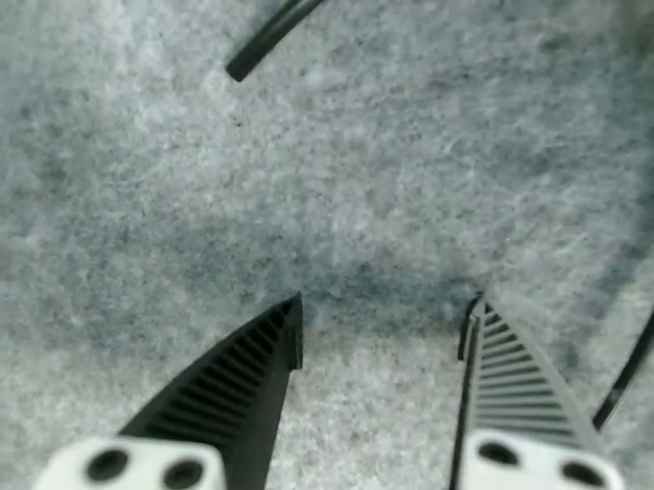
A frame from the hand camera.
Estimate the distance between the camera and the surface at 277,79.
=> 11.2 cm
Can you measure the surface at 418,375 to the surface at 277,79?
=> 8.5 cm
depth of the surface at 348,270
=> 11.9 cm
